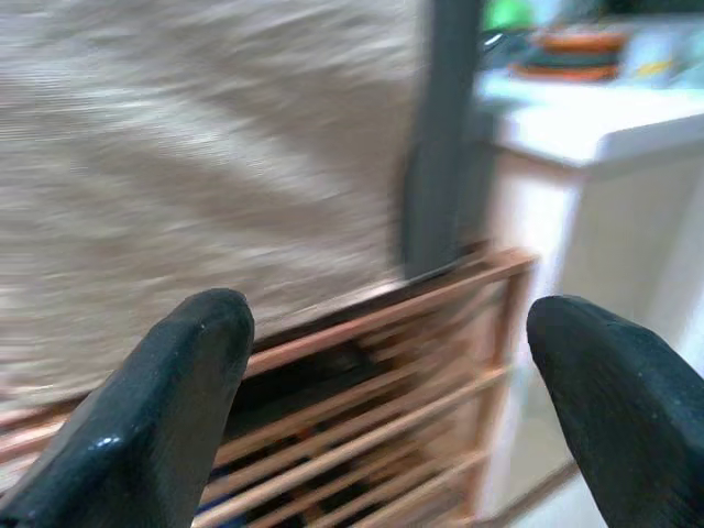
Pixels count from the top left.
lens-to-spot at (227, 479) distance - 19.0 in.
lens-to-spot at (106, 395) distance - 2.5 in.
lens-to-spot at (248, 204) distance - 12.7 in.
